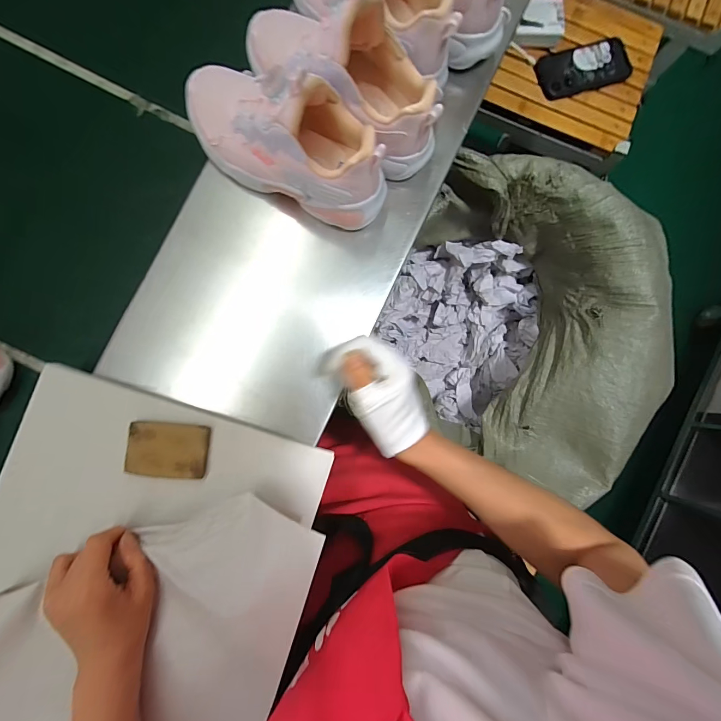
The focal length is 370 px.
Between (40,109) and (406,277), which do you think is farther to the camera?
(40,109)

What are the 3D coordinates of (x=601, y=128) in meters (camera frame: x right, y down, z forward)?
(0.428, -0.411, 0.650)

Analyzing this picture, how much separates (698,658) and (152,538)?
0.378m

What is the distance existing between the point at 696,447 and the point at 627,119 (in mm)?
897

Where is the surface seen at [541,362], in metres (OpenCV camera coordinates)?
(0.320, 0.004, 0.646)

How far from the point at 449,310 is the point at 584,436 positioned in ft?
1.149

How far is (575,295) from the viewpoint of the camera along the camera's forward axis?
62.5cm

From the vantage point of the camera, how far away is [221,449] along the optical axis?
35.9 centimetres

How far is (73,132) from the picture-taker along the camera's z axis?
3.951ft

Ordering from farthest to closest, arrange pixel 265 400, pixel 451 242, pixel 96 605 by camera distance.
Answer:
1. pixel 265 400
2. pixel 451 242
3. pixel 96 605

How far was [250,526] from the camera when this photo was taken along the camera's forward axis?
1.036ft

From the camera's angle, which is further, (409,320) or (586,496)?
(409,320)

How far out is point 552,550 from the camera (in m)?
0.328

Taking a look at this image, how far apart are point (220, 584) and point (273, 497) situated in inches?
3.21

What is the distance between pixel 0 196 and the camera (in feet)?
3.541

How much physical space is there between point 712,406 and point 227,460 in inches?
51.44

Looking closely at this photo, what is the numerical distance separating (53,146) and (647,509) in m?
2.106

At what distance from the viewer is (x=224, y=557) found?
0.315 metres

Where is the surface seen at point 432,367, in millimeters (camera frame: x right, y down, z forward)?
(161, 16, 815)

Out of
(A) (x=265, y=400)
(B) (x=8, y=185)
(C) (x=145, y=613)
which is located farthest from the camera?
(B) (x=8, y=185)

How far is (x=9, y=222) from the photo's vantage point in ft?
3.880

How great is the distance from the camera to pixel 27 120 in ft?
3.460

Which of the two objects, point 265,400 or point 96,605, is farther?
point 265,400
